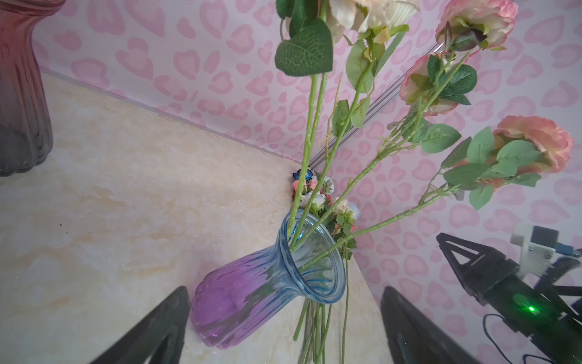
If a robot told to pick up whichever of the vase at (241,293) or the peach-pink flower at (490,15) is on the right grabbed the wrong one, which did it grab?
the vase
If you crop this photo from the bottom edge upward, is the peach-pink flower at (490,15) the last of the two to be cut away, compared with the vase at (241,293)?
yes
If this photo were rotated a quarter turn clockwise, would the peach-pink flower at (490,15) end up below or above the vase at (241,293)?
below
